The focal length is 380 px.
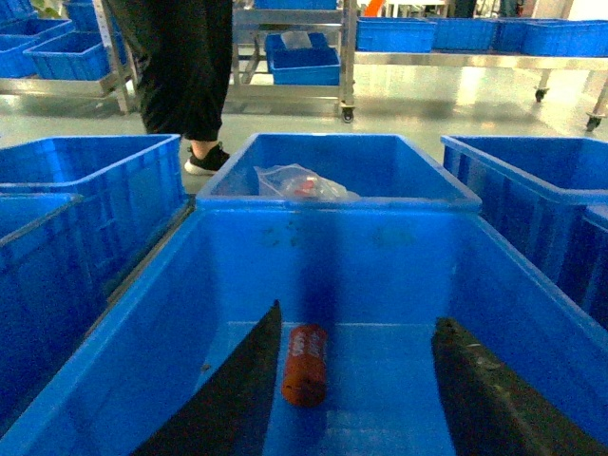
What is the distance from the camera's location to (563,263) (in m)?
0.486

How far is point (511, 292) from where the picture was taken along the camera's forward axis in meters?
0.332

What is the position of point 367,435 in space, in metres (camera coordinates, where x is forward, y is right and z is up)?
(0.355, 0.053, -0.188)

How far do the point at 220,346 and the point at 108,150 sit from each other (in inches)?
26.09

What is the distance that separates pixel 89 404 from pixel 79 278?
0.312 m

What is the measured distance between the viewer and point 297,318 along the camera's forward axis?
0.484 m

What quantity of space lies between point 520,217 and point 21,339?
63.7cm

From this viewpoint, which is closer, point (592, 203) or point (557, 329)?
point (557, 329)

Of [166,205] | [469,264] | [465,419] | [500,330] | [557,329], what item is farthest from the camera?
[166,205]

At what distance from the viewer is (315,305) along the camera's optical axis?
47.7 cm

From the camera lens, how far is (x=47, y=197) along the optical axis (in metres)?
0.467

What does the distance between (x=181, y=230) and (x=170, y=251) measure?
0.046 metres

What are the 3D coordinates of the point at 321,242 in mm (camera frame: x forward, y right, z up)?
(445, 13, -8)

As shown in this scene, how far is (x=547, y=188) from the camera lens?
1.562 ft

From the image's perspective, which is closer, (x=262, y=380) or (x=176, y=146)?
(x=262, y=380)

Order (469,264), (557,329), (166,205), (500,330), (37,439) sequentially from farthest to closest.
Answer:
(166,205)
(469,264)
(500,330)
(557,329)
(37,439)

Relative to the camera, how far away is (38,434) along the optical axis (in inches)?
6.70

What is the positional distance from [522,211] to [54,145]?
98.7cm

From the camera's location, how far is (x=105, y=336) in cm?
23.0

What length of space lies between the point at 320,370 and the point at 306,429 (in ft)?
0.183

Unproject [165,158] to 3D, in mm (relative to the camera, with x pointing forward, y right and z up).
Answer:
(800, -306, 164)

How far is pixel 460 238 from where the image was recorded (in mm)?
437

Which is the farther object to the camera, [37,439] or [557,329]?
[557,329]
